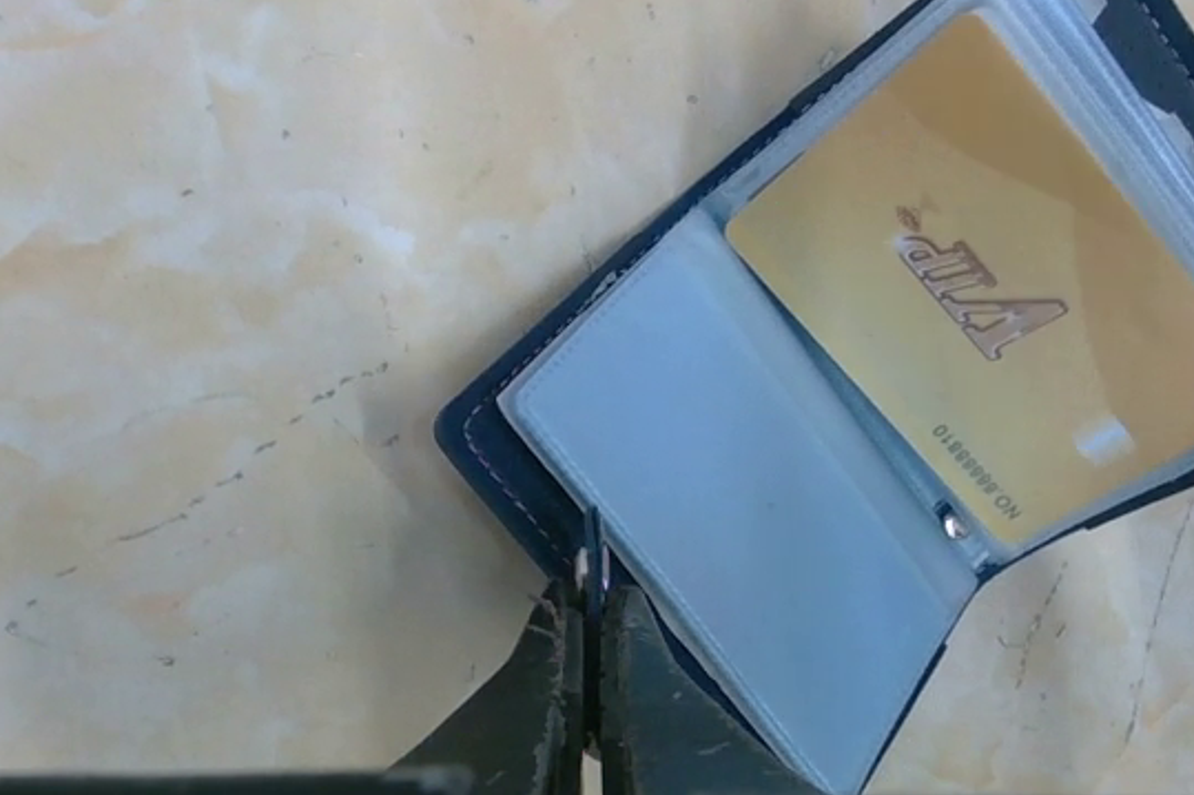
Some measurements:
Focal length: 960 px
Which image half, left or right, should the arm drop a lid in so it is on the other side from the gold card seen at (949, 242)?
Left
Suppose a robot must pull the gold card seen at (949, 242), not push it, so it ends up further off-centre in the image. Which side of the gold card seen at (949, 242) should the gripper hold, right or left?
Right
